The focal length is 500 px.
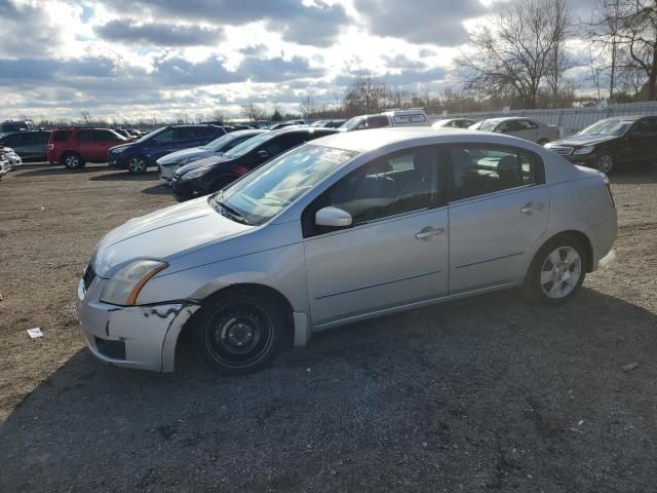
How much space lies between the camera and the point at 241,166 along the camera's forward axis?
10008 millimetres

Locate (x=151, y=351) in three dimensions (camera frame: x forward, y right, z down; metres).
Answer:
(3.37, -1.18, 0.70)

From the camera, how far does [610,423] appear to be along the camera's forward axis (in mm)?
3014

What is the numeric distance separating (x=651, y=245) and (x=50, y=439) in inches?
267

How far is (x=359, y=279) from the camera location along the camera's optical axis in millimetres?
3764

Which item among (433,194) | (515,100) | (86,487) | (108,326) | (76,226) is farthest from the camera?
(515,100)

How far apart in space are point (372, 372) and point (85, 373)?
2.16 meters

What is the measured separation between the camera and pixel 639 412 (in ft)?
10.2

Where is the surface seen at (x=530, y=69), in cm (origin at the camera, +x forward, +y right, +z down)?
(3950, 1582, -1389)

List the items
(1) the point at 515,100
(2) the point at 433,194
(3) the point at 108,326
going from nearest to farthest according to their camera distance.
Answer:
1. (3) the point at 108,326
2. (2) the point at 433,194
3. (1) the point at 515,100

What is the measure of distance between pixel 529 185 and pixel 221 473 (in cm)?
335

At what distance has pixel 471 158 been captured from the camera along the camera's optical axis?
4.21 metres

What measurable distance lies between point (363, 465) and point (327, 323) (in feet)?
4.13

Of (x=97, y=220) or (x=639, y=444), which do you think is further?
(x=97, y=220)

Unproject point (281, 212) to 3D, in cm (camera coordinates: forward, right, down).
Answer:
(366, -34, -25)

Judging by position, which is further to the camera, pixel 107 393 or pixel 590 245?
pixel 590 245

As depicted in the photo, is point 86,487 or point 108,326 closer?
point 86,487

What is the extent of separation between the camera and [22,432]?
3.12 metres

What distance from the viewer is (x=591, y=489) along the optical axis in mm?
2502

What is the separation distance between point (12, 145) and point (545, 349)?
90.0 feet

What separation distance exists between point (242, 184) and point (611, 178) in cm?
1244

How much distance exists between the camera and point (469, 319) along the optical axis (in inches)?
177

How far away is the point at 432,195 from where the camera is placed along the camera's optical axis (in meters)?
4.00
